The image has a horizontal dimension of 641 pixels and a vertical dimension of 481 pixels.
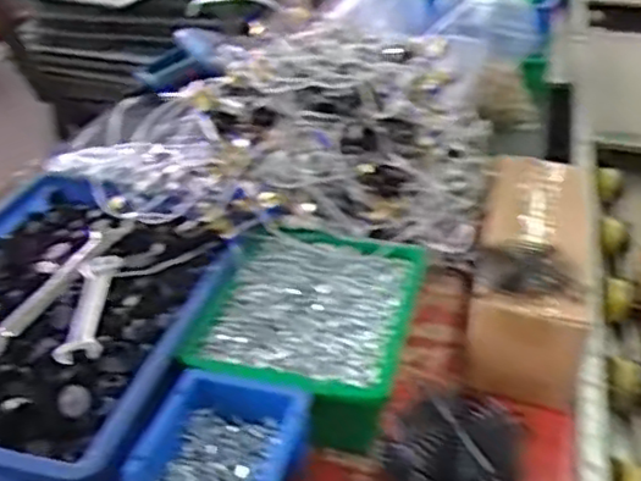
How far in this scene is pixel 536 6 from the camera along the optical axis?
123.8 centimetres

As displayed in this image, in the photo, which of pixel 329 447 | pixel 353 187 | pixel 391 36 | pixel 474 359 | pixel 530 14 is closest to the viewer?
pixel 329 447

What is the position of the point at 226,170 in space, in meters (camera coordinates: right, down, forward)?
(-0.096, -0.071, 0.810)

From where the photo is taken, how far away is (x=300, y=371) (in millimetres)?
659

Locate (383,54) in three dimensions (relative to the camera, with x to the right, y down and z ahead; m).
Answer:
(0.072, -0.212, 0.914)

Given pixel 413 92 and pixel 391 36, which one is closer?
pixel 413 92

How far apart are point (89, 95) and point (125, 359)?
165.6cm

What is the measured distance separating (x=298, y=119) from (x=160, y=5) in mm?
1183

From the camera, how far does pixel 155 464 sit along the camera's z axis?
0.580 m

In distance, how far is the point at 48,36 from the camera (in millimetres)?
1983

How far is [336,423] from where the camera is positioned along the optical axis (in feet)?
2.110

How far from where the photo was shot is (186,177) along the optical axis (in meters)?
0.854

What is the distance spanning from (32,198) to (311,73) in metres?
0.350

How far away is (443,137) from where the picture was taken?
0.887m

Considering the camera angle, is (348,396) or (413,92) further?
(413,92)

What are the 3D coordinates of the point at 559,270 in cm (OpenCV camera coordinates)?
(20.9, 2.6, 71.1)

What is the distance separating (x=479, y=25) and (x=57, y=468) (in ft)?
2.958

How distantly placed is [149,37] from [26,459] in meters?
1.556

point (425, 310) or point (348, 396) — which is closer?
point (348, 396)

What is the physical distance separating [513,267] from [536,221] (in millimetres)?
188

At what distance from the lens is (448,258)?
0.799 m

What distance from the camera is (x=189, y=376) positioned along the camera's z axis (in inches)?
25.01

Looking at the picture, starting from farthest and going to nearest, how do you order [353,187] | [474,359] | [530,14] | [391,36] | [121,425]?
[530,14] > [391,36] > [353,187] > [474,359] > [121,425]
